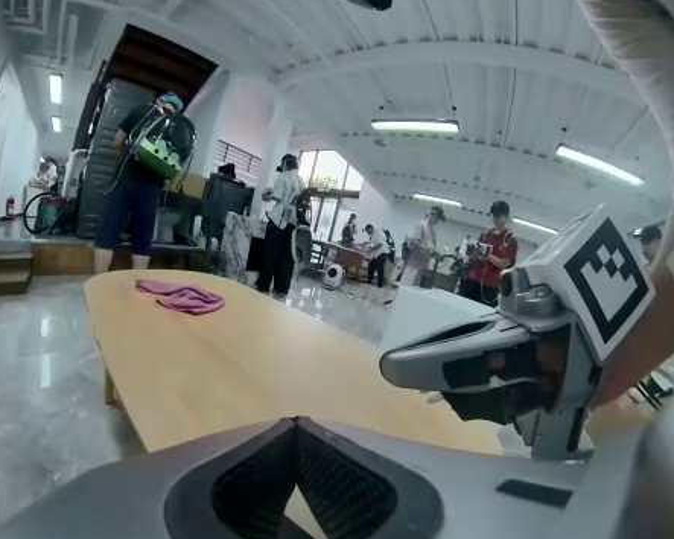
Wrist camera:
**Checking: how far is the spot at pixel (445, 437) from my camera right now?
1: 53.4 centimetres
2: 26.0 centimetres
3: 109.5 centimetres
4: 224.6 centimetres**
2: 26.0 centimetres

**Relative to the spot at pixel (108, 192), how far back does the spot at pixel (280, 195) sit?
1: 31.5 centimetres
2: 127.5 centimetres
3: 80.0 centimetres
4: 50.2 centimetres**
2: 127.5 centimetres

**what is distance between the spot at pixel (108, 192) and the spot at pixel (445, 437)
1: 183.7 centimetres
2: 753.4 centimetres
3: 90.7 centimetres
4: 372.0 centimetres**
1: 183.7 centimetres

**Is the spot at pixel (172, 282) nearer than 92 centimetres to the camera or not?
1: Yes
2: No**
1: Yes

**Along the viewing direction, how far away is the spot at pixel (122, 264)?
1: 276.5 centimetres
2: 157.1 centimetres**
2: 157.1 centimetres

